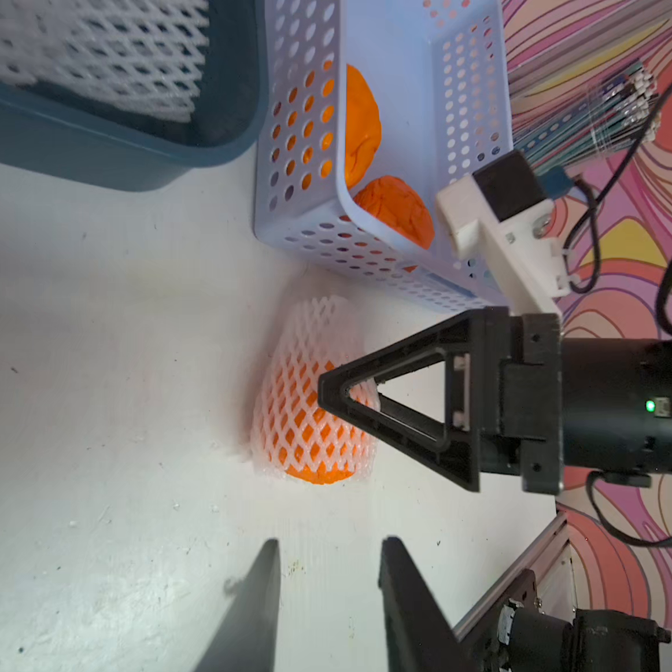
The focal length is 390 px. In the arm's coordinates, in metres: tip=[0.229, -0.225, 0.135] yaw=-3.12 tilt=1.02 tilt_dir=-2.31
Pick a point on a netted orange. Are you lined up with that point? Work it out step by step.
Netted orange: pixel (316, 414)
Where the gripper would land if it went straight down: (133, 500)
Gap right in the picture ≈ 0.066 m
Gap up in the picture ≈ 0.036 m
Picture right, in the arm's axes = (cos(yaw), sin(yaw)) = (cos(-3.12), sin(-3.12)) = (-1.000, -0.022)
Picture up, in the arm's axes = (-sin(yaw), cos(yaw)) = (0.022, -1.000)
Move = gap right × picture right + gap up × picture up = 0.066 × (-1.000, -0.022) + 0.036 × (0.022, -1.000) = (-0.065, -0.037) m
New position = tip + move = (0.229, -0.225) + (-0.065, -0.037) = (0.164, -0.262) m
Distance to move = √((-0.065)² + (-0.037)²) = 0.075 m
Lined up (within 0.02 m)? 0.075 ≥ 0.02, so no
